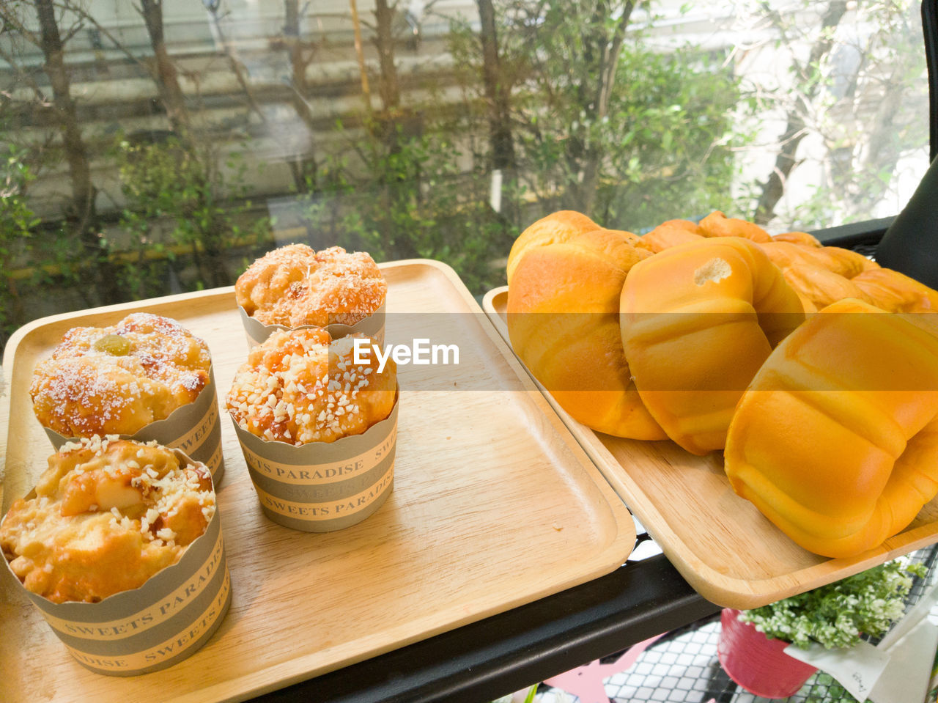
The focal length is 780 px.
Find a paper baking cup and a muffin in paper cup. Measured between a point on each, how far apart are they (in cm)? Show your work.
Paper baking cup: pixel (182, 432), depth ~ 32.4 cm
Muffin in paper cup: pixel (315, 428), depth ~ 31.4 cm
Offset in the image plane ~ 5.7 cm
Depth offset = 32.4 - 31.4 = 1.0 cm
Total distance = sqrt(offset in the image plane**2 + depth offset**2) = sqrt(5.7**2 + 1.0**2) = 5.8 cm
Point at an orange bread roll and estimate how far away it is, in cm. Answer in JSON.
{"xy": [703, 332], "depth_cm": 32.7}
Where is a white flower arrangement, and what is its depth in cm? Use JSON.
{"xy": [838, 608], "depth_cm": 39.7}
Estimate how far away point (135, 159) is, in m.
0.620
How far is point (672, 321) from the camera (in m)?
0.329
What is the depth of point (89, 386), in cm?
31.3
